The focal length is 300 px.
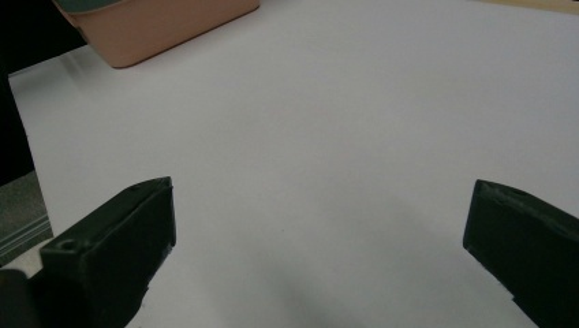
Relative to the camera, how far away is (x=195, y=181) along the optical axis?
23.2 centimetres

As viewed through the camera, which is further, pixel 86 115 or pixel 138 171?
pixel 86 115

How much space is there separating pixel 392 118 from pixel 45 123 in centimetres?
37.2

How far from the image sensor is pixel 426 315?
143 mm

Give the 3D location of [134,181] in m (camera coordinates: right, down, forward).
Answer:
(-0.127, 0.014, 0.244)

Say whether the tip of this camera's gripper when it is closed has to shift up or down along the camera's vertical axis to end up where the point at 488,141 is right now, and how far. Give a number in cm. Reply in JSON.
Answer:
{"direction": "up", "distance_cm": 2.3}

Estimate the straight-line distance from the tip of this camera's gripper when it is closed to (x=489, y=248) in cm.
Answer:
5.8

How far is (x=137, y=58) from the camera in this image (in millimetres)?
389

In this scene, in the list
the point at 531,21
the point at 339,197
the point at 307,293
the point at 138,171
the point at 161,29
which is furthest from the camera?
the point at 161,29

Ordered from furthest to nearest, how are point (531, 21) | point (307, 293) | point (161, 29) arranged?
1. point (161, 29)
2. point (531, 21)
3. point (307, 293)

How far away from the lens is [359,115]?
25.3cm

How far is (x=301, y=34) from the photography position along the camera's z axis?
1.251 ft

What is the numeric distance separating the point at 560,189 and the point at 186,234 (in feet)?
0.77

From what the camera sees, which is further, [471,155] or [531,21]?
[531,21]

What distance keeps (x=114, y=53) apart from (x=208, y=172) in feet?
0.84

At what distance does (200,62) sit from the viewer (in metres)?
0.38

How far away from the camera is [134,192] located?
0.08 meters

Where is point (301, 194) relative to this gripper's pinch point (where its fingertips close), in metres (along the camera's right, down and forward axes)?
(0.000, 0.015, 0.094)

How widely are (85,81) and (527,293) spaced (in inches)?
18.93

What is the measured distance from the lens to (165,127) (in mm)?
288

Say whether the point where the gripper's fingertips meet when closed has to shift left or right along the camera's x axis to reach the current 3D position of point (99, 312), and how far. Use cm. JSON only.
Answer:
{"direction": "left", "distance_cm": 4.6}

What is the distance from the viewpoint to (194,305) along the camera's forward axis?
0.17 metres

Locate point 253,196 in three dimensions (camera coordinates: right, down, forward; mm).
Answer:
(-26, 23, 213)

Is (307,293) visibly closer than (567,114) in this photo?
Yes

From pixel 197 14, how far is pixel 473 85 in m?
0.35

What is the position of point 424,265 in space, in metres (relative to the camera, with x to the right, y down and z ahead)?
(0.073, 0.055, 0.159)

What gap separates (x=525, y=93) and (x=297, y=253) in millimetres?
225
